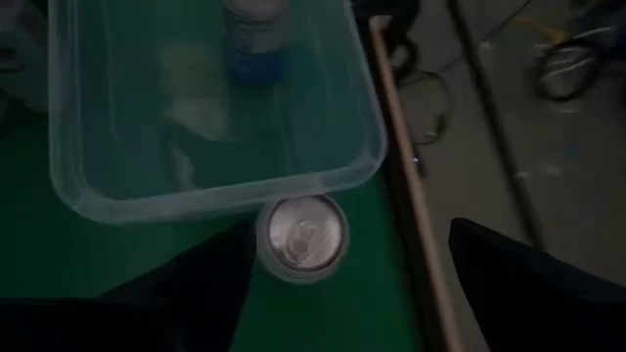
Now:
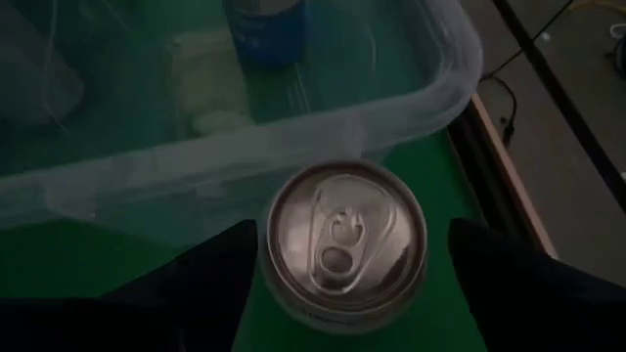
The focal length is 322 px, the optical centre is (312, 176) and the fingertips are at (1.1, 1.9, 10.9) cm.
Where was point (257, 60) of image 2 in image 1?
[244, 78]
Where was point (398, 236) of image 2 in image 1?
[333, 235]
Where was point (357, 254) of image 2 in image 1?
[311, 243]
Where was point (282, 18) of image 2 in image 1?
[269, 56]
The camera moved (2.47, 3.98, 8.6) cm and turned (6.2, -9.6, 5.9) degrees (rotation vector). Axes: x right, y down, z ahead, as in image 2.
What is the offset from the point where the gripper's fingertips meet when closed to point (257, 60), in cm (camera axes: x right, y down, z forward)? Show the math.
Match in image 1: (244, 78)
Lens distortion: small
Corrected for the turn = (244, 78) rotated by (-6.2, 9.6, -5.9) degrees = (292, 121)
Shift in y = 121 - 60 = 61 px
Pixels from centre = 121 - 176 = -55 px
Depth = (focal length * move down - pixels from centre * move ahead) / shift = (322 * 3.98 - (-55) * 8.6) / 61 = (1281.56 - (-473)) / 61 = 1754.56 / 61 = 28.8 cm
Right of the camera ~ -4.9 cm
Down from the camera ~ -10.5 cm
From the fingertips = (right, down, depth) - fingertips = (-4.9, -10.5, 28.8) - (1.1, 1.9, 10.9) = (-6.0, -12.4, 17.9) cm
Between the fingers? no
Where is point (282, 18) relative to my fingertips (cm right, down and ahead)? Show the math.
Match in image 1: (269, 56)
Lens distortion: small
Corrected for the turn = (269, 56) rotated by (-6.2, 9.6, -5.9) degrees = (314, 97)
Shift in y = 97 - 18 = 79 px
Pixels from centre = 97 - 176 = -79 px
Depth = (focal length * move down - pixels from centre * move ahead) / shift = (322 * 3.98 - (-79) * 8.6) / 79 = (1281.56 - (-679.4)) / 79 = 1960.96 / 79 = 24.8 cm
Right of the camera = (x - centre x) * depth / focal length = (282 - 312) * 24.8 / 322 = -2.3 cm
Down from the camera = (y - centre y) * depth / focal length = (18 - 176) * 24.8 / 322 = -12.2 cm
From the fingertips = (right, down, depth) - fingertips = (-2.3, -12.2, 24.8) - (1.1, 1.9, 10.9) = (-3.4, -14.1, 13.9) cm
Between the fingers? no
